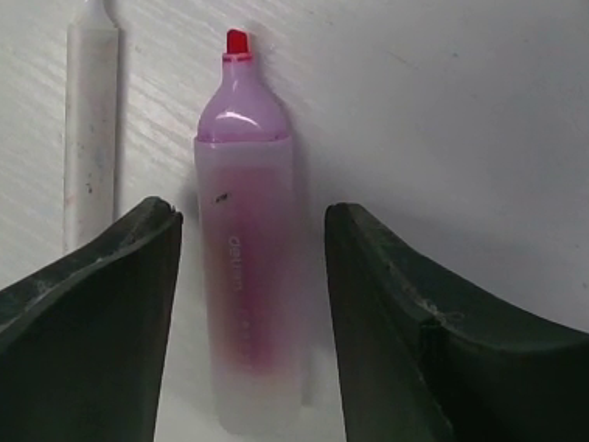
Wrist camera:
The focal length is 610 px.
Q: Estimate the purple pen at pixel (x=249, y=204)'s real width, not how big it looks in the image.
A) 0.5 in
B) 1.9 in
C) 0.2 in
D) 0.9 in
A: D) 0.9 in
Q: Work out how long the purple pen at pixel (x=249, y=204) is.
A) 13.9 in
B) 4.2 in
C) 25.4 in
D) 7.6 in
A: B) 4.2 in
